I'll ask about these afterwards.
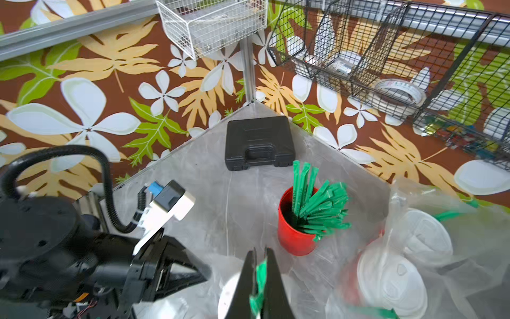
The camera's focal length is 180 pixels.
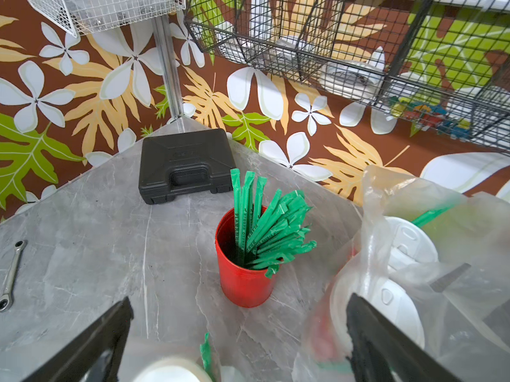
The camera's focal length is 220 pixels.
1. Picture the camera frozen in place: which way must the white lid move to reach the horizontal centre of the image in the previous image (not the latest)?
left
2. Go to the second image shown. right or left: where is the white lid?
left
